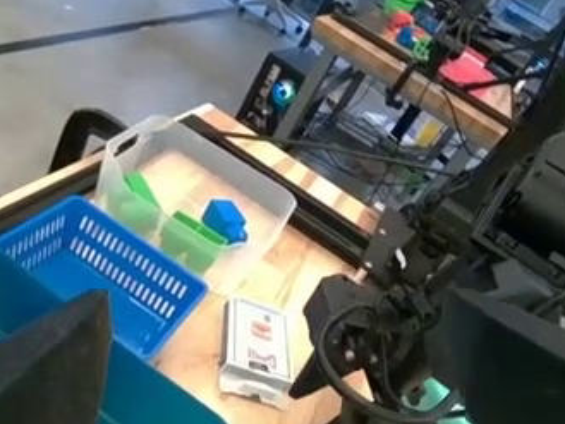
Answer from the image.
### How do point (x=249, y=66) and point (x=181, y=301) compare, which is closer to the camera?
Point (x=181, y=301).

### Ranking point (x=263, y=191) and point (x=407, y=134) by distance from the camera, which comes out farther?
Point (x=407, y=134).

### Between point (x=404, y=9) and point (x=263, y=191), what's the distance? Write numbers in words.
Two hundred four centimetres.

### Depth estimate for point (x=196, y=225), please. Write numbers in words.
Fifty-eight centimetres.

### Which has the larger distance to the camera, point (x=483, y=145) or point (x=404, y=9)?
Point (x=404, y=9).

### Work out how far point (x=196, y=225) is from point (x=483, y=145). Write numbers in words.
One hundred forty-eight centimetres.

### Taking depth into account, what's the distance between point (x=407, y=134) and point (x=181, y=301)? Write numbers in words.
Two hundred eighty-six centimetres.

